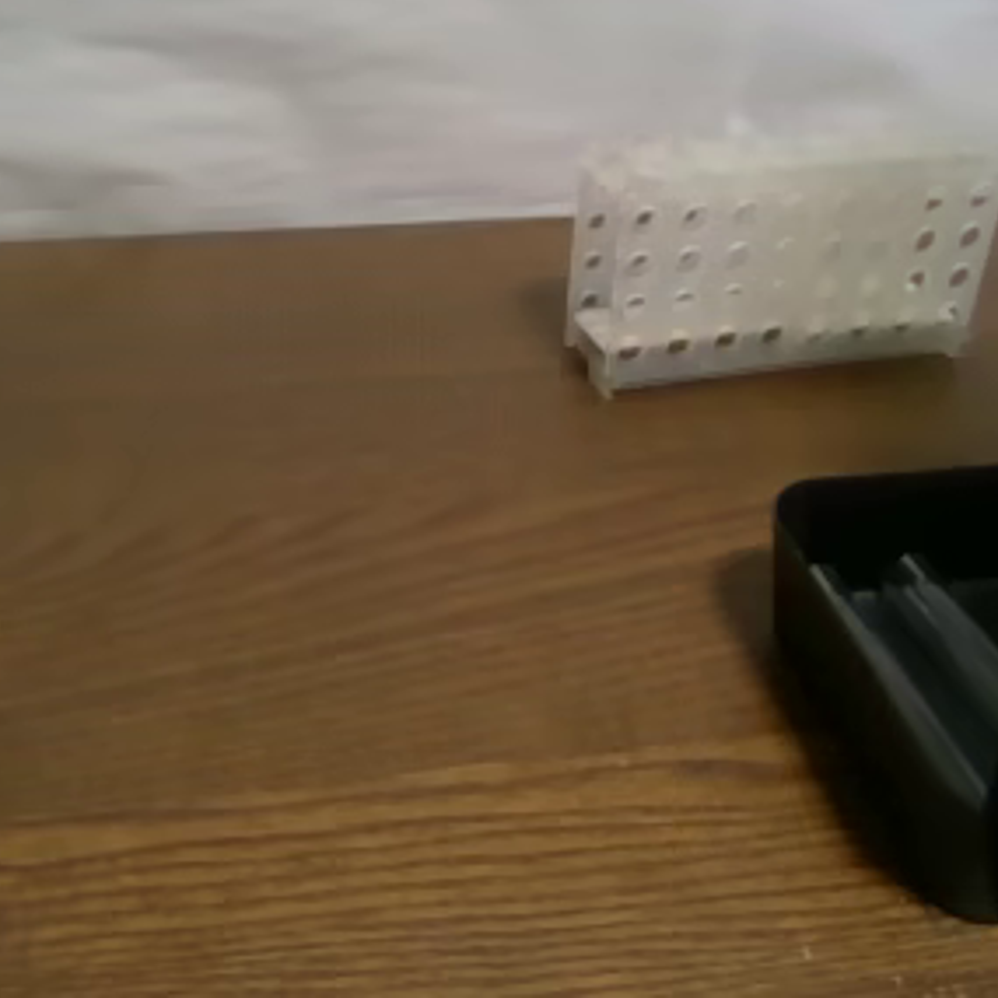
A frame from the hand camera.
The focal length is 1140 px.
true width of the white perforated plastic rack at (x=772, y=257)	9.8 centimetres.
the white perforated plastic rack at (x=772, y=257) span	18.2 centimetres.
